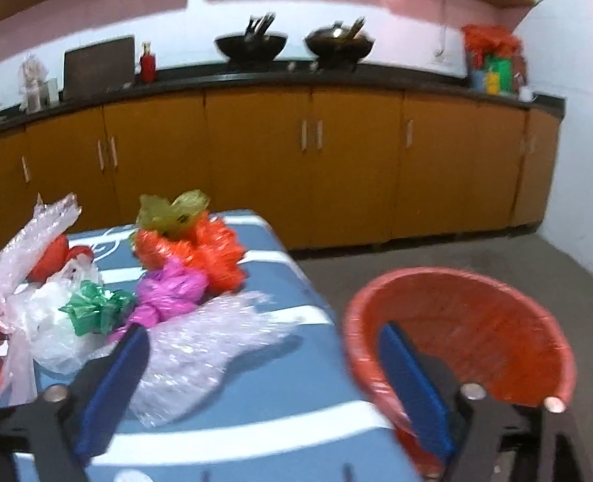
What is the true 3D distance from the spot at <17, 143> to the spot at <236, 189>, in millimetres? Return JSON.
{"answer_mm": 953}

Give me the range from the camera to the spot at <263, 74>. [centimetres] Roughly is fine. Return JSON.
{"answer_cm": 101}

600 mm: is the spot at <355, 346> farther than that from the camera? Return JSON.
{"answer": false}

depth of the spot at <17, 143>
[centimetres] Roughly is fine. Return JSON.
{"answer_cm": 89}

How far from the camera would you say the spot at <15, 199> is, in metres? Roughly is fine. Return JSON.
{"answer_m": 0.98}

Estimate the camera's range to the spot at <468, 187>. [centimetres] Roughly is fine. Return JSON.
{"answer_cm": 136}

